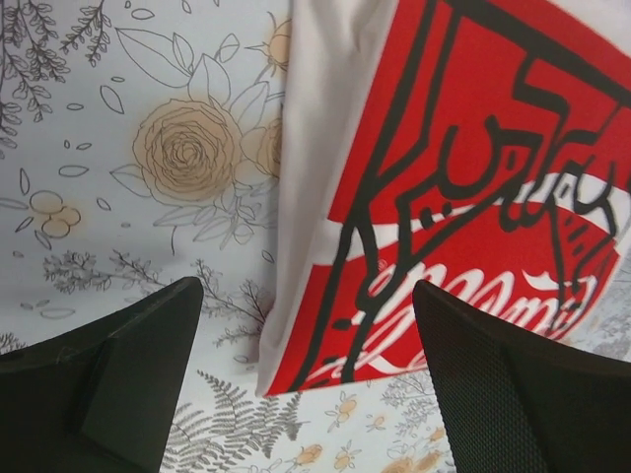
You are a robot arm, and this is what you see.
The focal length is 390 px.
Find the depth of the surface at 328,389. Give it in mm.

243 millimeters

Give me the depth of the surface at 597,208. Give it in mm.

242 millimeters

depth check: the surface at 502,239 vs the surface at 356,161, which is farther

the surface at 502,239

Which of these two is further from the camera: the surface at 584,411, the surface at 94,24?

the surface at 94,24

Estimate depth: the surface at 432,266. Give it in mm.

193 millimeters

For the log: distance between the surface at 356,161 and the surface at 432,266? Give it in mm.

78 millimeters

